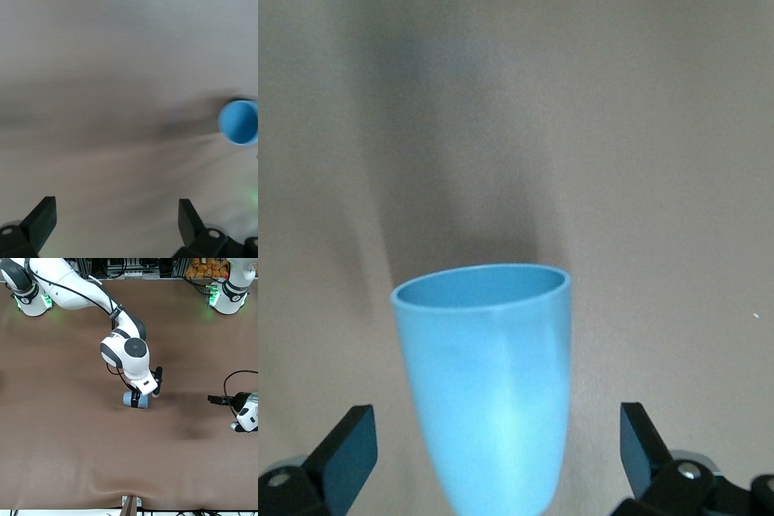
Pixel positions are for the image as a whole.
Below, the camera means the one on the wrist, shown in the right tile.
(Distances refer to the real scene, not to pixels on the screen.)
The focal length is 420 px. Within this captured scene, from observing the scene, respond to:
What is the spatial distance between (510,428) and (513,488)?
2.7 cm

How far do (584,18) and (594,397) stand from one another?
0.20 meters

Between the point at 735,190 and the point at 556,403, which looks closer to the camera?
the point at 556,403

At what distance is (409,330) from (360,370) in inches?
3.50

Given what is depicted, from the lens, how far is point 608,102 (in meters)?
0.22

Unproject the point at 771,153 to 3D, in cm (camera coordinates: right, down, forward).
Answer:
(14.4, -5.9, 23.0)

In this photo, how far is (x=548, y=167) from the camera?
0.726 feet

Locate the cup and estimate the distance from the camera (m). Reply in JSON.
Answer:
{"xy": [486, 367], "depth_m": 0.148}

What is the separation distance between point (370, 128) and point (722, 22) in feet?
0.64

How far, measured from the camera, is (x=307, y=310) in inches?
8.64

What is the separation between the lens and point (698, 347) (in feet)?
0.78

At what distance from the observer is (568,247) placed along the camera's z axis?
0.23m

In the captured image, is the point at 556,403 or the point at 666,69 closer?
the point at 556,403

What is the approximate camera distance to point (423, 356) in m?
0.15

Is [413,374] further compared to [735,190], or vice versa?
[735,190]

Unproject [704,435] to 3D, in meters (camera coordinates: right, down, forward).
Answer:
(0.113, 0.106, 0.243)

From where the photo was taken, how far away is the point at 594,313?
0.23 meters

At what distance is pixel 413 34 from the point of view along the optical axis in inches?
8.25
